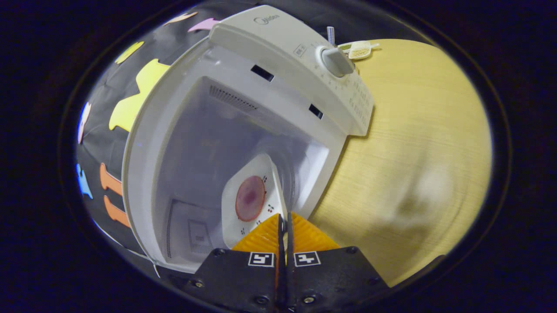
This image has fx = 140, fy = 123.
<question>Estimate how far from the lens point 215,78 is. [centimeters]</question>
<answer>8.4 cm</answer>
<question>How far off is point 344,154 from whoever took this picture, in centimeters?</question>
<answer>21.6 cm</answer>
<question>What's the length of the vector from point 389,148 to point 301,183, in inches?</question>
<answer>5.8 in</answer>
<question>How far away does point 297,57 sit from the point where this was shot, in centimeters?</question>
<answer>8.3 cm</answer>
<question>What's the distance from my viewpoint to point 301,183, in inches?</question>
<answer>7.9 in</answer>
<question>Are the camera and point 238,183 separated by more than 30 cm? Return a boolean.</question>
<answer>false</answer>
